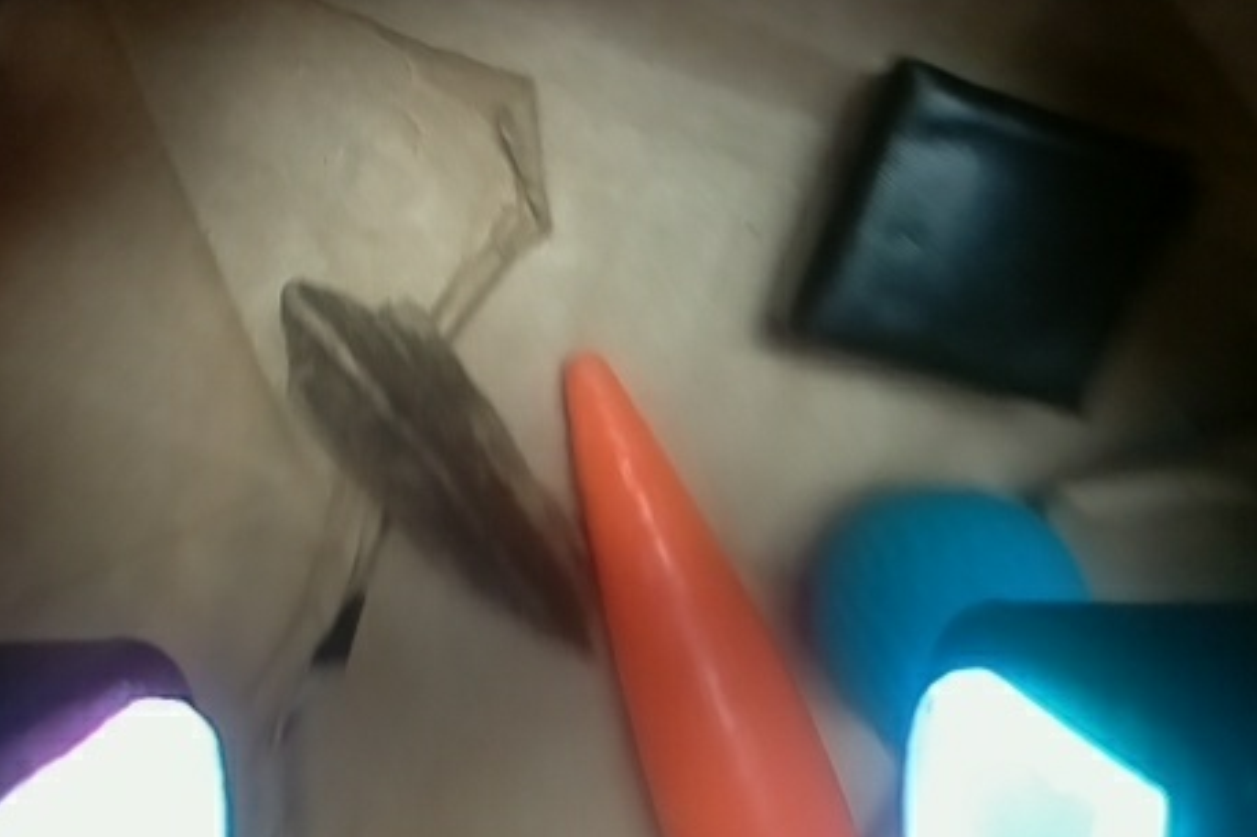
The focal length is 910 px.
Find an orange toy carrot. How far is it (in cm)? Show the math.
Pixel: (690, 668)
Opposite edges: (626, 722), (792, 666)
Apparent size = √((792 - 626)² + (722 - 666)²) = 175 px
Actual size ≈ 2.8 cm
Depth = focal length · actual size / apparent size = 910 · 2.8 / 175 = 14.6 cm
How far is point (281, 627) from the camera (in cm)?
15.1
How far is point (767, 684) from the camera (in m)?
0.142
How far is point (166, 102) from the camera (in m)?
0.151
